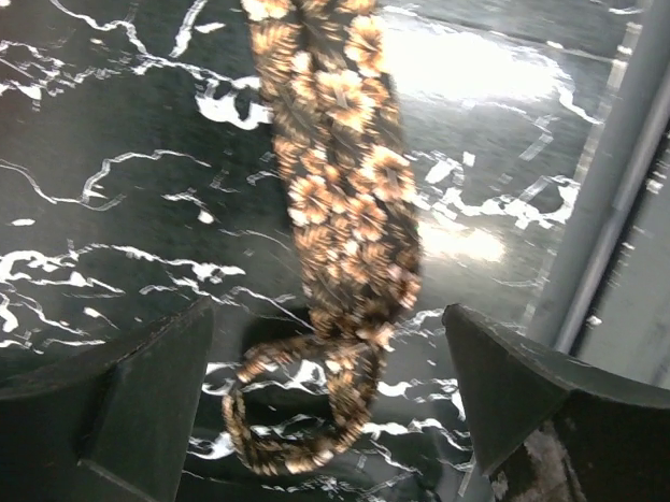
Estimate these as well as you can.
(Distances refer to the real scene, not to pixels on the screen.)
Pixel (73,173) lies at a distance from pixel (278,65) of about 117 mm.
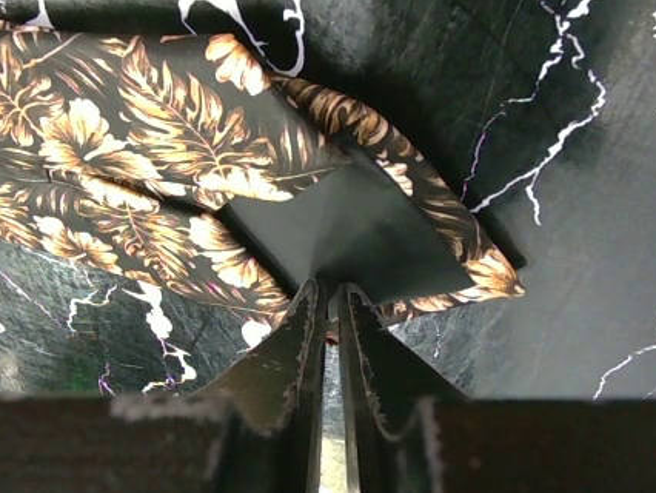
Pixel (532,353) lies at a distance from pixel (148,147) of about 102 mm.
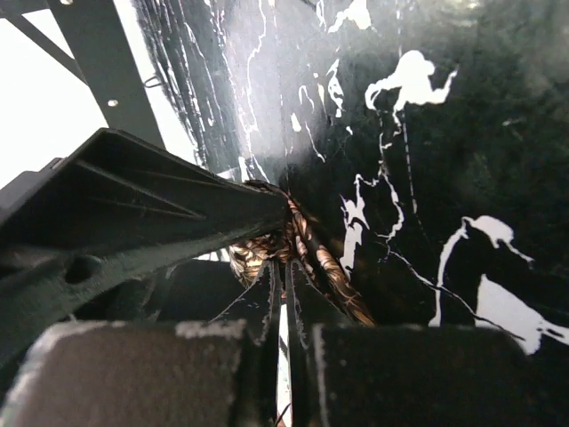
Pixel (285,237) lies at a distance from pixel (166,407) of about 115 mm.
